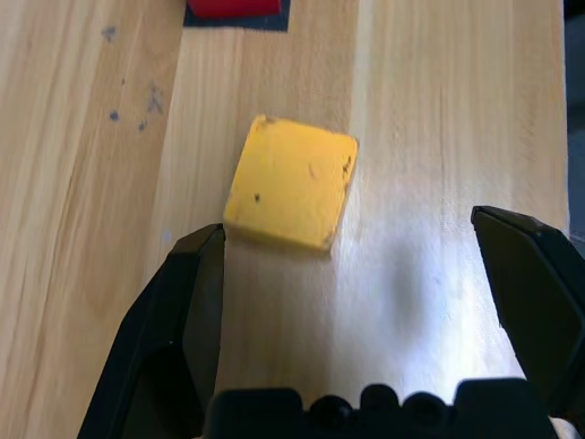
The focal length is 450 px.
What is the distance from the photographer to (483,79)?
7.66 inches

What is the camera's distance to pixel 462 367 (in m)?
0.170

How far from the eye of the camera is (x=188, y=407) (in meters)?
0.086

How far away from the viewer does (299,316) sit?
0.176m

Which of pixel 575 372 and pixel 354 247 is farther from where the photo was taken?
pixel 354 247

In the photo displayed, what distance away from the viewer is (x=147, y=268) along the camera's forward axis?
0.591 feet

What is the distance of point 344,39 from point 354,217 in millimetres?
82

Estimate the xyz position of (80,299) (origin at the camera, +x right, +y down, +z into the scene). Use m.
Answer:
(-0.084, 0.032, 0.178)

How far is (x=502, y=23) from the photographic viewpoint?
200mm

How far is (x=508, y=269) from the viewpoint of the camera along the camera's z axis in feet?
0.343

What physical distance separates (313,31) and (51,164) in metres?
0.129

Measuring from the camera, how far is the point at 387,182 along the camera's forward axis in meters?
0.186

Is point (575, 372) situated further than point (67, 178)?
No

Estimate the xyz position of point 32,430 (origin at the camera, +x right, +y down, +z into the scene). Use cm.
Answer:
(-9.7, 7.9, 16.8)

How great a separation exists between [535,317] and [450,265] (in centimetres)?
8.8

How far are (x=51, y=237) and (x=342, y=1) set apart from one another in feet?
0.535

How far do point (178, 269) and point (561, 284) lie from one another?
0.249ft

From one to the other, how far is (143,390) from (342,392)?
0.367 ft

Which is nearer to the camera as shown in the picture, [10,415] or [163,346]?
[163,346]

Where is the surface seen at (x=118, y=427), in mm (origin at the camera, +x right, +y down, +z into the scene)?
(-25, 30, 65)

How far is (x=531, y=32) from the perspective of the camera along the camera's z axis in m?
0.199
